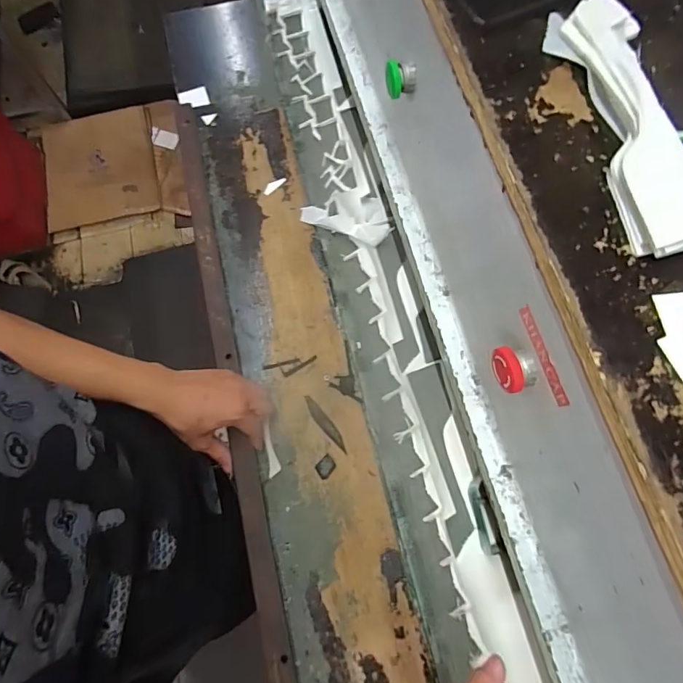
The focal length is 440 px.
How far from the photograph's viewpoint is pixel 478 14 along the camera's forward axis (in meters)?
0.339

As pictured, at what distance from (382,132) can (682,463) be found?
48.6cm

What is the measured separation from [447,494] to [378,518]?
0.290 ft

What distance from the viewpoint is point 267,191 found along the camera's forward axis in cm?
65.3

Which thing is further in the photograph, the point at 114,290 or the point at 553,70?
the point at 114,290

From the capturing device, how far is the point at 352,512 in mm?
555

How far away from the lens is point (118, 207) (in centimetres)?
180.4

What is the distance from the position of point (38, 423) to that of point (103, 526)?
9.8cm

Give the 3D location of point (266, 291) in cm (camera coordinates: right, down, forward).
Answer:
(-11.0, -7.6, 61.8)

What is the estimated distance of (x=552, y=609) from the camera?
0.452 m

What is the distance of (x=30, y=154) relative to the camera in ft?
5.770

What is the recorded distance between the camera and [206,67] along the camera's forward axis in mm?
755

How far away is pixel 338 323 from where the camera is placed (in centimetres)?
61.1

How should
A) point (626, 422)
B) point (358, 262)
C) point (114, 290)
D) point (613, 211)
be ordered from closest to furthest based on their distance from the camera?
point (626, 422) → point (613, 211) → point (358, 262) → point (114, 290)

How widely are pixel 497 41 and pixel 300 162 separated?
38.5 centimetres

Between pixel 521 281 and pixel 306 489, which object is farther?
pixel 306 489

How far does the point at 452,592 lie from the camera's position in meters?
0.536

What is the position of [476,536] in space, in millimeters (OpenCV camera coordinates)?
(156, 224, 546)

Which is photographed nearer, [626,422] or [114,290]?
[626,422]

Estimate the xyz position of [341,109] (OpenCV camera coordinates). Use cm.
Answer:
(-0.1, -38.3, 68.4)

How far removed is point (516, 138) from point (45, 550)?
422 millimetres

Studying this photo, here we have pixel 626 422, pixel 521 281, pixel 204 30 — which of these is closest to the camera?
pixel 626 422

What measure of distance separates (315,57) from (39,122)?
1.900m
